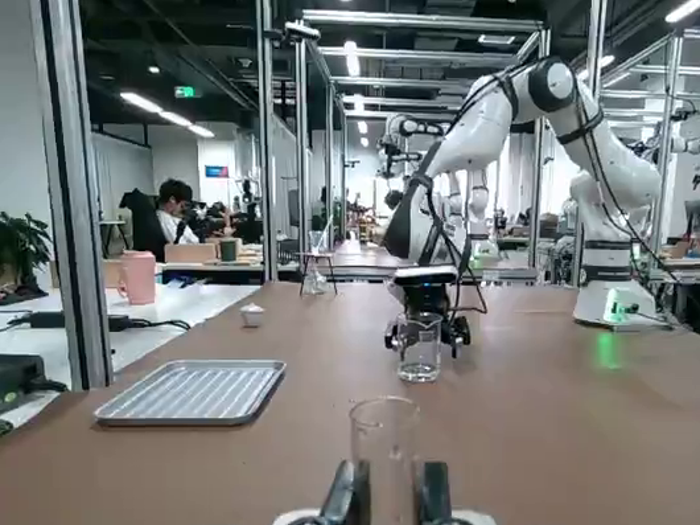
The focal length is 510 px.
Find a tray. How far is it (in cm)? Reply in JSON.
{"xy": [213, 393], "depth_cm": 73.0}
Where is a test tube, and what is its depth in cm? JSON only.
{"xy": [386, 421], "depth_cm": 13.6}
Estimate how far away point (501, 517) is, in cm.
44.9
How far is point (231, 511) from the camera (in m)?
0.450
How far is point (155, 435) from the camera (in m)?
0.597
